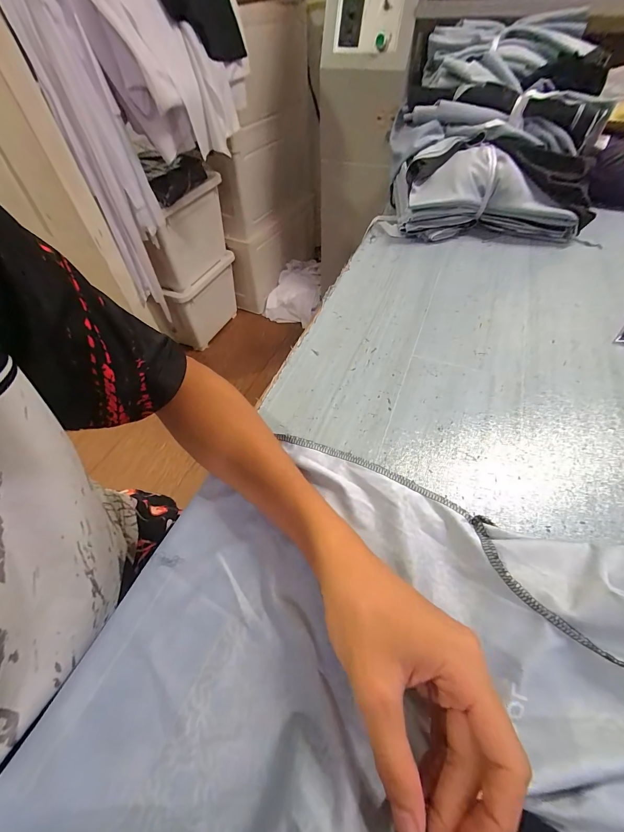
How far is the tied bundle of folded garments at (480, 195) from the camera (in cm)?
58.6
